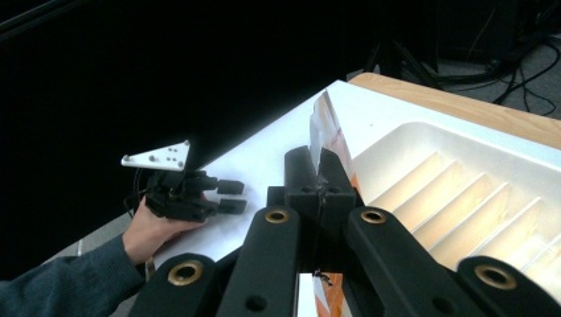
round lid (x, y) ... not in frame
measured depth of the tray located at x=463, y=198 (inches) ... 11.1
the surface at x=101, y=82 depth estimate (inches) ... 34.8
